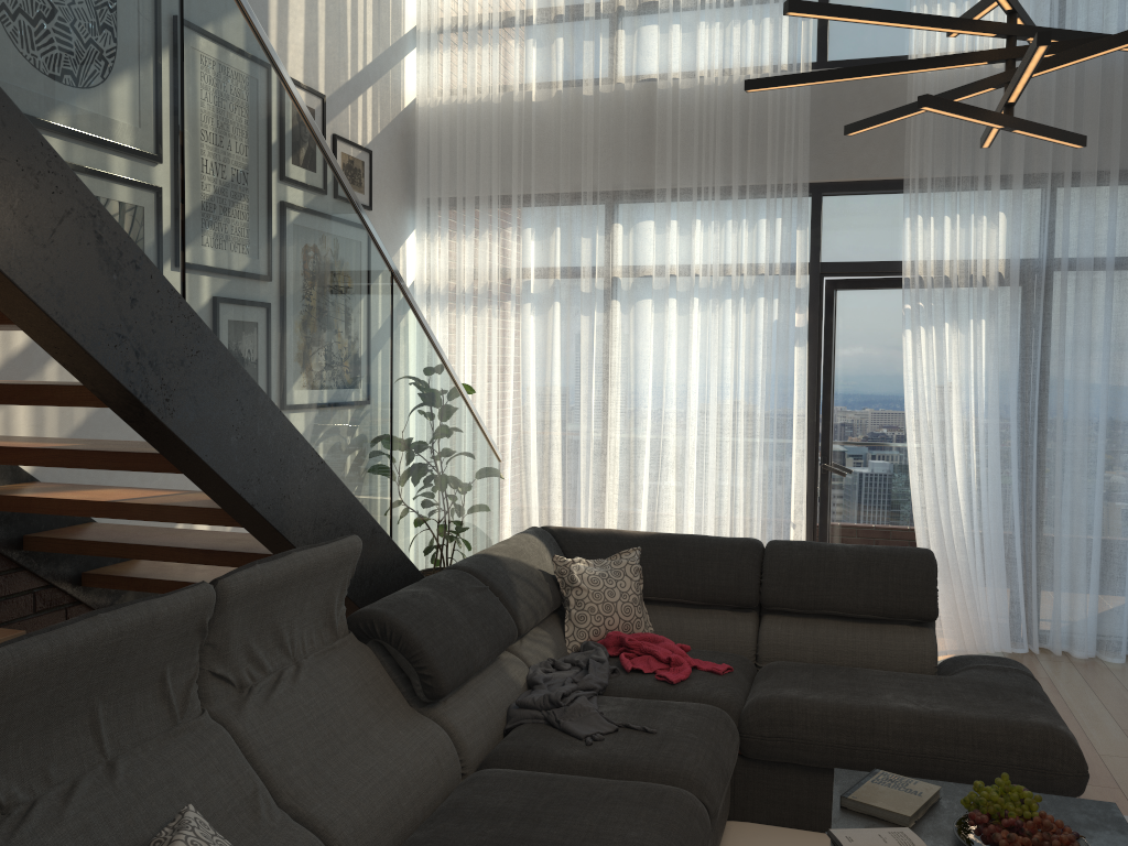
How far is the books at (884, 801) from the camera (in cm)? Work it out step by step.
Edges: (840, 805), (940, 788)
Real span ≈ 25.8 cm
Apparent span = √((940 − 840)² + (805 − 788)²) = 101 px
Focal length ≈ 980 px
Depth = focal length × real span ÷ apparent span = 980 × 25.8 ÷ 101 = 250.3 cm
